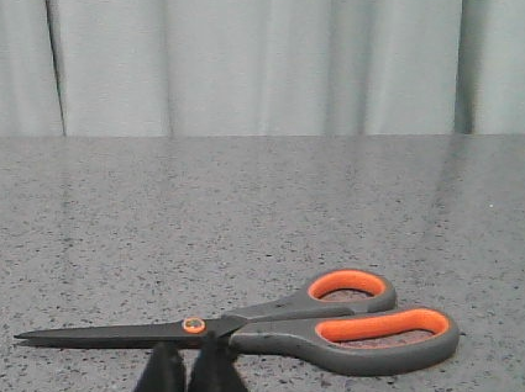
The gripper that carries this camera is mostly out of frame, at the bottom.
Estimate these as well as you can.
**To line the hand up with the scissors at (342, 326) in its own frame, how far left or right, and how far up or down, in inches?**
2.9 inches right, 2.9 inches down.

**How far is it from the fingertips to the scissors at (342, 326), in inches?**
About 7.1 inches.

